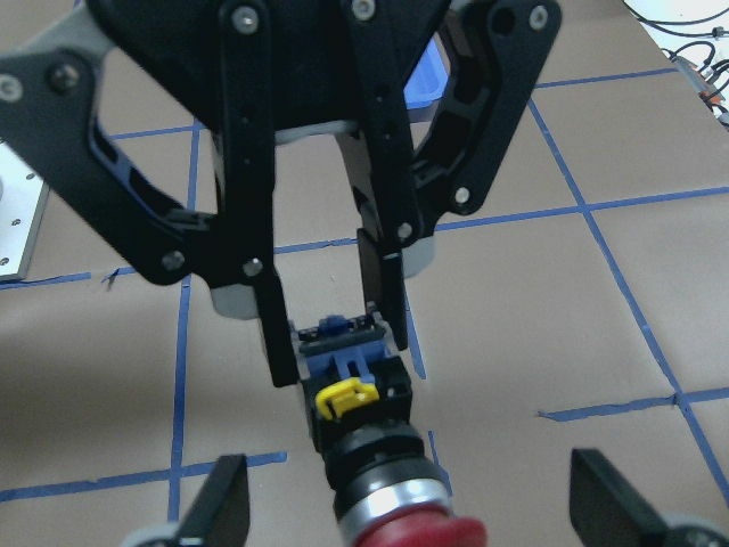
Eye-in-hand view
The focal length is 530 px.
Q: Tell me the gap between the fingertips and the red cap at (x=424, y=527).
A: 1.8 centimetres
